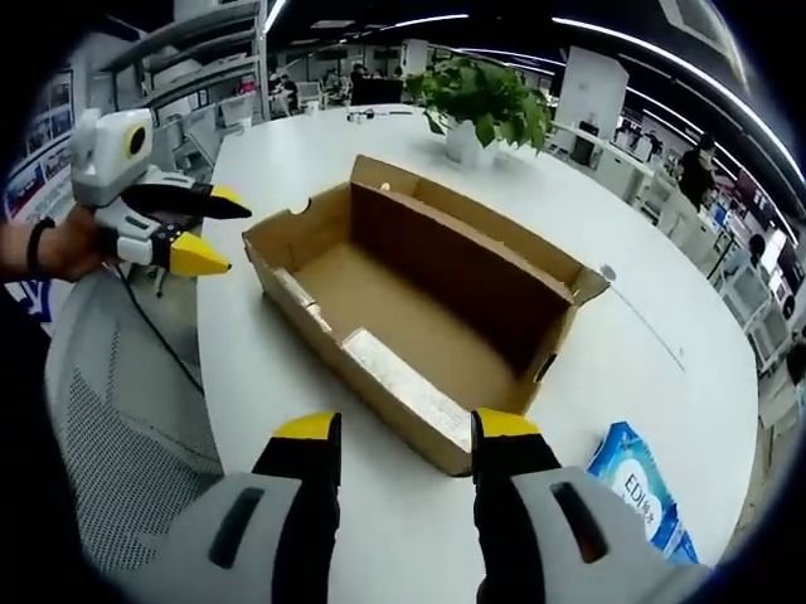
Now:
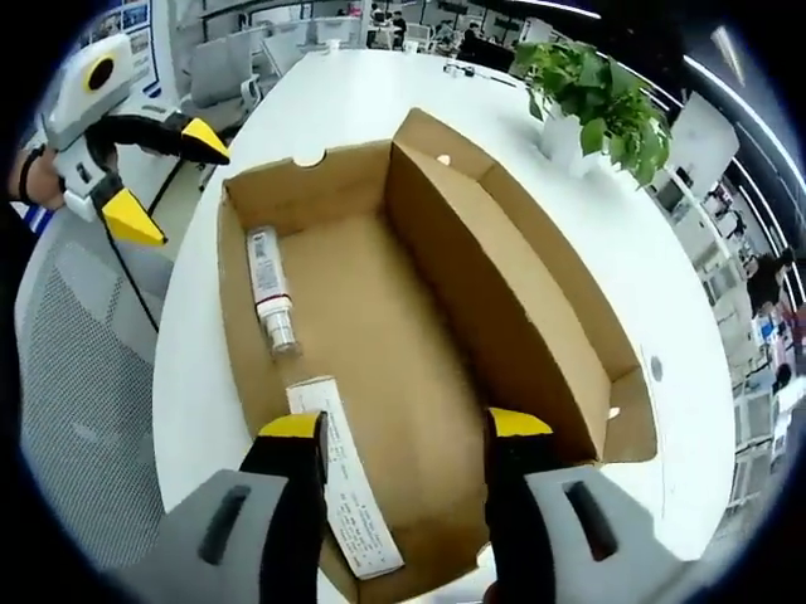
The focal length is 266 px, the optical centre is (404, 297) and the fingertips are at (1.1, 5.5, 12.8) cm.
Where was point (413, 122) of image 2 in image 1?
[360, 165]
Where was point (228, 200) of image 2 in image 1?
[253, 247]
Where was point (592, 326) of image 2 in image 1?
[541, 259]
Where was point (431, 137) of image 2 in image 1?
[375, 173]
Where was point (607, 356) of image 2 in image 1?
[560, 272]
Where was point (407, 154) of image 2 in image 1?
[366, 187]
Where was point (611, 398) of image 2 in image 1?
[573, 292]
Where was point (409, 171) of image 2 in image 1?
[371, 199]
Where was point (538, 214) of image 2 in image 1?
[466, 201]
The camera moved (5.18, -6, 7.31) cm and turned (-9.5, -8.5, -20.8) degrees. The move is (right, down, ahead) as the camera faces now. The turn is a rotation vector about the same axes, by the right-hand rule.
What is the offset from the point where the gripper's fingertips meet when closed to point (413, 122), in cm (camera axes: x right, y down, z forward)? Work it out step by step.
Same point in image 1: (360, 165)
Lens distortion: large, but it mostly cancels out here
Without the rotation = (360, 165) rotated by (9.5, 8.5, 20.8) degrees = (460, 105)
Shift in x = 460 − 413 = 47 px
Pixels from centre = 460 − 404 = 56 px
Depth = (focal length × move right − pixels from centre × move ahead) ÷ shift = (266 × 5.18 − 56 × 7.31) ÷ 47 = (1377.88 − 409.36) ÷ 47 = 968.52 ÷ 47 = 20.6 cm
Right of the camera ≈ 0.9 cm
Down from the camera ≈ -16.1 cm
Offset = (right, down, depth) − fingertips = (0.9, -16.1, 20.6) − (1.1, 5.5, 12.8) = (-0.2, -21.6, 7.8) cm
Would the fingertips close on that exact spot? no
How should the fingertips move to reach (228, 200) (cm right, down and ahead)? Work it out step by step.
Same point in image 1: (253, 247)
Lens distortion: too large to triangulate
Estimated depth ≈ 16.7 cm
Right of the camera ≈ -13.9 cm
Down from the camera ≈ -7.7 cm
Offset = (right, down, depth) − fingertips = (-13.9, -7.7, 16.7) − (1.1, 5.5, 12.8) = (-15.0, -13.2, 3.9) cm
Would the fingertips close on that exact spot? no
